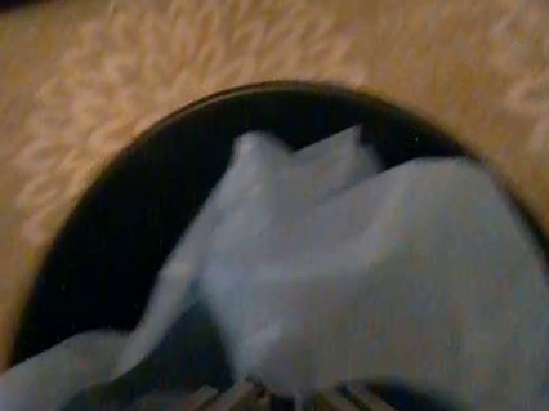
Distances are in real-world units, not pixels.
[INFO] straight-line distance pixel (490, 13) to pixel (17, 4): 691 millimeters.
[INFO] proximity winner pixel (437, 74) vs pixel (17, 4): Pixel (437, 74).
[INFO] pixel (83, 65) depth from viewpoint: 582 millimeters.
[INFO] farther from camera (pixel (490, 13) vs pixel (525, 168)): Pixel (490, 13).
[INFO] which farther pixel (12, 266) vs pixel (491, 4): Pixel (491, 4).
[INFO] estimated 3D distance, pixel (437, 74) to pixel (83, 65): 475 millimeters.
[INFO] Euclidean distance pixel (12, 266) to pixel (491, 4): 653 millimeters.
